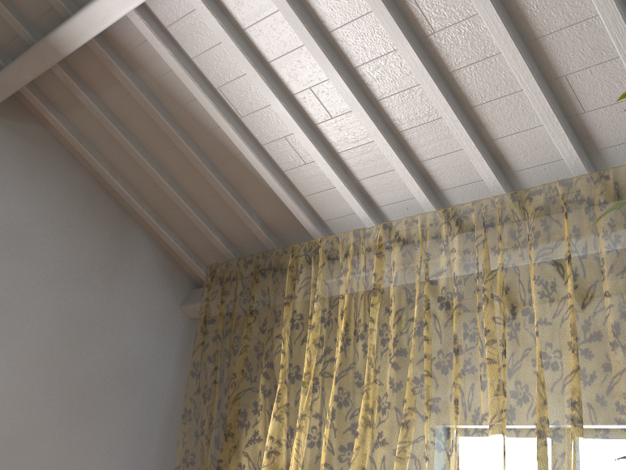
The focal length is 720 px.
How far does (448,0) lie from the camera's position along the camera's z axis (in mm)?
2960

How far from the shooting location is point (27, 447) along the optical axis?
4503mm

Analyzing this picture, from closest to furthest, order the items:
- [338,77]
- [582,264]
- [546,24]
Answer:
[546,24] → [338,77] → [582,264]

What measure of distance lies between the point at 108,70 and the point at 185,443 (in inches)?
480

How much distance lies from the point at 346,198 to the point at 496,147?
0.96m

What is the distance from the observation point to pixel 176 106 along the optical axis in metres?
4.19

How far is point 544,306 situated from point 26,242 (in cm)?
868

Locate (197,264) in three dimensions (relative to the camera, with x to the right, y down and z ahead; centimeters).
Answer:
(-84, 21, 527)

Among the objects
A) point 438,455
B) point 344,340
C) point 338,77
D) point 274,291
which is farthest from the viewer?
point 274,291

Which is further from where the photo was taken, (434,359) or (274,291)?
(274,291)

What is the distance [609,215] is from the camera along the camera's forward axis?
10370 mm

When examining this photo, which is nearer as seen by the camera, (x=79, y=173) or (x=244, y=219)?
(x=244, y=219)

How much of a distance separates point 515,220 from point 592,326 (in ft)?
6.63

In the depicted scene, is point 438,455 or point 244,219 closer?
point 244,219

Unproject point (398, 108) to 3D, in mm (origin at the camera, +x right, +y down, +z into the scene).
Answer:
(417, -618, 3493)

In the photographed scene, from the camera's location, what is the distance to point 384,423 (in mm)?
12166

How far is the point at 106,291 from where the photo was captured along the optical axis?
16.5 feet

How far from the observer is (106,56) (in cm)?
404

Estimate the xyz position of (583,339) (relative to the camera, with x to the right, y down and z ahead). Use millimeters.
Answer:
(4143, 1596, 10828)

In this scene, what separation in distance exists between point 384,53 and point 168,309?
285 cm

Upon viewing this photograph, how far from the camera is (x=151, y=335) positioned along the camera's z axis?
5.23 m

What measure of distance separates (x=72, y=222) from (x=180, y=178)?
854 millimetres

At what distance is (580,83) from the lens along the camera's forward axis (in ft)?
9.73
